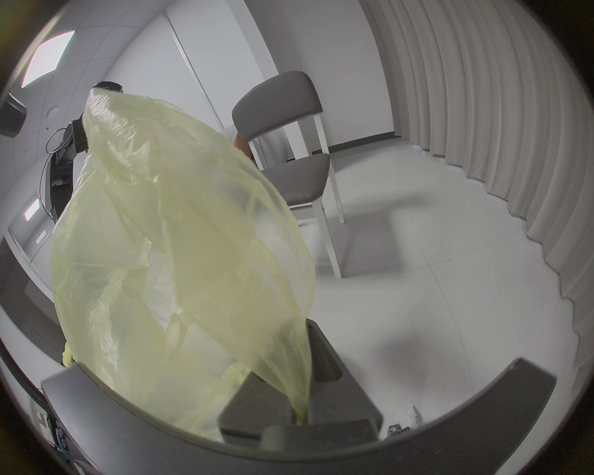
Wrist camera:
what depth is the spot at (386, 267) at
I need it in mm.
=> 634
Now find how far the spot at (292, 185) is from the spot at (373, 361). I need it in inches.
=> 24.9
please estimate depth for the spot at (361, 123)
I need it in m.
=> 1.575
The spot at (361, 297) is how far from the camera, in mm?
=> 591
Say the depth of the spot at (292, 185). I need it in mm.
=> 474
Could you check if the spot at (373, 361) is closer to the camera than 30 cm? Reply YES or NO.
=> NO
